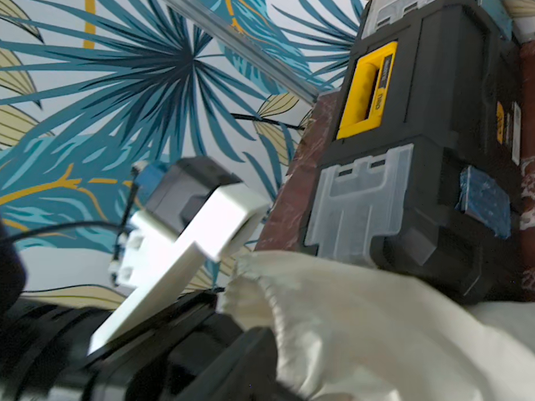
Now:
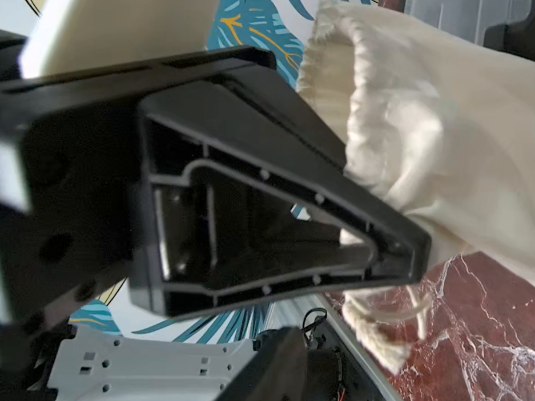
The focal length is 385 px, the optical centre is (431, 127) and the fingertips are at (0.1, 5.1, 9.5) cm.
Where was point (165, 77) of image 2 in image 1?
[174, 333]
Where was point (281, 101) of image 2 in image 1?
[233, 335]
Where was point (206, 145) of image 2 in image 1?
[199, 375]
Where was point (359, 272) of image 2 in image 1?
out of view
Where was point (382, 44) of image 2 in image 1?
[286, 296]
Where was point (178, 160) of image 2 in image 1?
[180, 386]
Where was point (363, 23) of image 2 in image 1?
[272, 280]
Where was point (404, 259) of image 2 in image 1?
out of view
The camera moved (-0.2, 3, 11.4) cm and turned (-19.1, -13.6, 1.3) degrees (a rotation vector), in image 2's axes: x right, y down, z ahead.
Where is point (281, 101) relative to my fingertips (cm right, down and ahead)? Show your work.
In image 1: (233, 335)
Lens distortion: small, but non-square pixels can throw off triangulation
Estimated depth ≈ 12.1 cm
Right of the camera = (x − centre x) × depth ÷ focal length = (281 − 431) × 12.1 ÷ 385 = -4.7 cm
Down from the camera = (y − centre y) × depth ÷ focal length = (101 − 127) × 12.1 ÷ 385 = -0.8 cm
From the fingertips = (right, down, depth) − fingertips = (-4.7, -0.8, 12.1) − (0.1, 5.1, 9.5) = (-4.8, -5.9, 2.6) cm
Between the fingers? no
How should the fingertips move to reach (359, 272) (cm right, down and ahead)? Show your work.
In image 1: out of view, so can't triangulate
Estimated depth ≈ 11.0 cm
Right of the camera ≈ -2.0 cm
Down from the camera ≈ 3.9 cm
From the fingertips = (right, down, depth) − fingertips = (-2.0, 3.9, 11.0) − (0.1, 5.1, 9.5) = (-2.1, -1.2, 1.5) cm
Between the fingers? no
